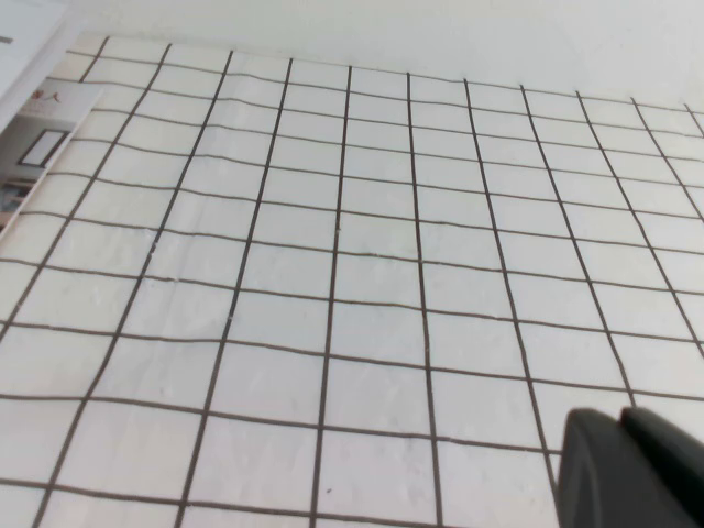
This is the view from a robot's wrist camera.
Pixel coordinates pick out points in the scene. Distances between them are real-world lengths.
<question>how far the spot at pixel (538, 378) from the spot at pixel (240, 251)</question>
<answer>161 millimetres</answer>
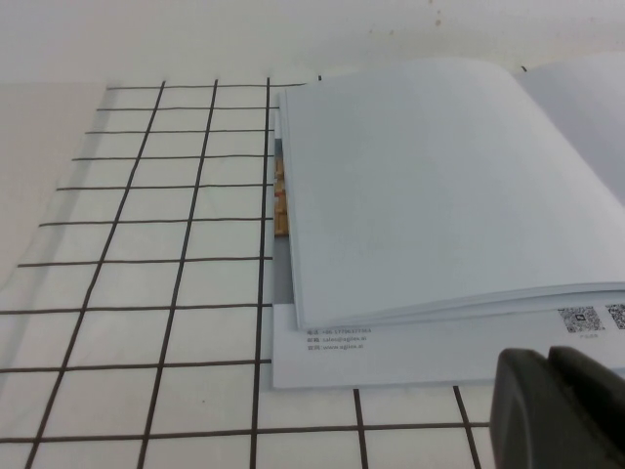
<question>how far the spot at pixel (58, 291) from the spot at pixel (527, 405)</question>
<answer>331 millimetres</answer>
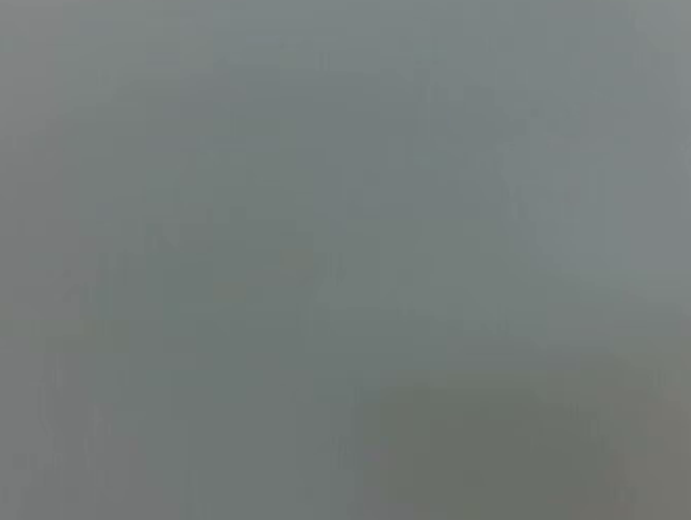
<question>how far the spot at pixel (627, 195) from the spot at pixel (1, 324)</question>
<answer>110 millimetres</answer>
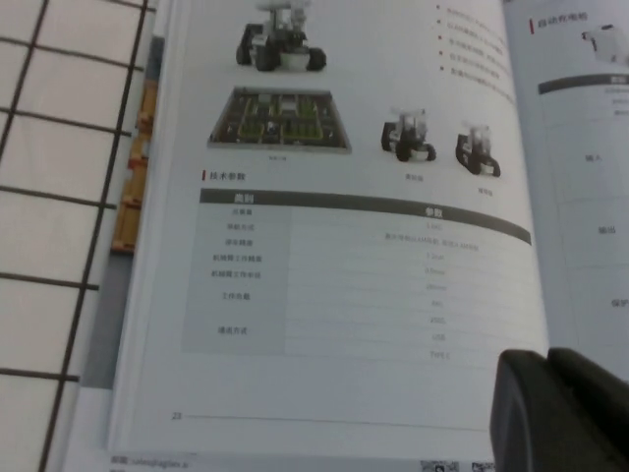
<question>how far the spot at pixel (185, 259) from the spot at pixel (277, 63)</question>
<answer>130 millimetres</answer>
